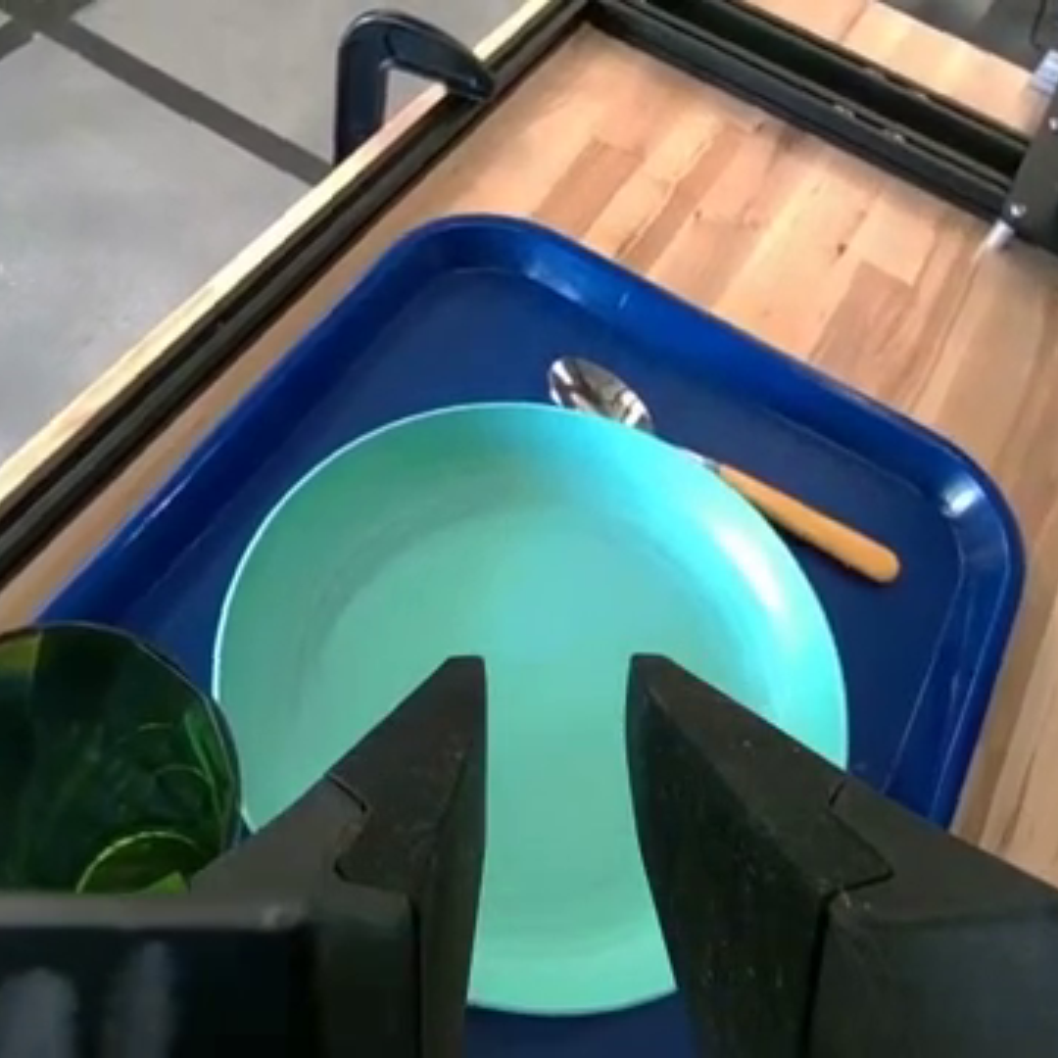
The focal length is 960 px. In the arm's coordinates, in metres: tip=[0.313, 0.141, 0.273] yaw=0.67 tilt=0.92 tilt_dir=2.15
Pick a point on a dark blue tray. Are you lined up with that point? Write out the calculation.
Dark blue tray: at (489, 298)
Spot straight below the gripper: (421, 999)
Gap right in the image ≈ 0.024 m
Gap up in the image ≈ 0.349 m
Image right, in the arm's axes = (cos(yaw), sin(yaw)) = (cos(0.67), sin(0.67)) = (0.784, 0.621)
Image up, in the arm's axes = (-sin(yaw), cos(yaw)) = (-0.621, 0.784)
Move = gap right × image right + gap up × image up = 0.024 × (0.784, 0.621) + 0.349 × (-0.621, 0.784) = (-0.198, 0.289) m
Target = tip + move = (0.313, 0.141) + (-0.198, 0.289) = (0.115, 0.430) m
Distance to move = √((-0.198)² + 0.289²) = 0.350 m
Lined up (within 0.02 m)? 0.350 ≥ 0.02, so no
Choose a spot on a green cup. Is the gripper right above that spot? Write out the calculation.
Green cup: at (39, 777)
Spot straight below the gripper: (421, 999)
Gap right in the image ≈ -0.119 m
Gap up in the image ≈ 0.047 m
Image right, in the arm's axes = (cos(yaw), sin(yaw)) = (cos(0.67), sin(0.67)) = (0.784, 0.621)
Image up, in the arm's axes = (-sin(yaw), cos(yaw)) = (-0.621, 0.784)
Move = gap right × image right + gap up × image up = -0.119 × (0.784, 0.621) + 0.047 × (-0.621, 0.784) = (-0.122, -0.037) m
Target = tip + move = (0.313, 0.141) + (-0.122, -0.037) = (0.191, 0.104) m
Distance to move = √((-0.122)² + (-0.037)²) = 0.127 m
Lined up (within 0.02 m)? 0.127 ≥ 0.02, so no
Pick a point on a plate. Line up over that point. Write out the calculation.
Plate: at (509, 533)
Spot straight below the gripper: (421, 999)
Gap right in the image ≈ 0.034 m
Gap up in the image ≈ 0.195 m
Image right, in the arm's axes = (cos(yaw), sin(yaw)) = (cos(0.67), sin(0.67)) = (0.784, 0.621)
Image up, in the arm's axes = (-sin(yaw), cos(yaw)) = (-0.621, 0.784)
Move = gap right × image right + gap up × image up = 0.034 × (0.784, 0.621) + 0.195 × (-0.621, 0.784) = (-0.094, 0.174) m
Target = tip + move = (0.313, 0.141) + (-0.094, 0.174) = (0.219, 0.315) m
Distance to move = √((-0.094)² + 0.174²) = 0.198 m
Lined up before the move (within 0.02 m)? 0.198 ≥ 0.02, so no
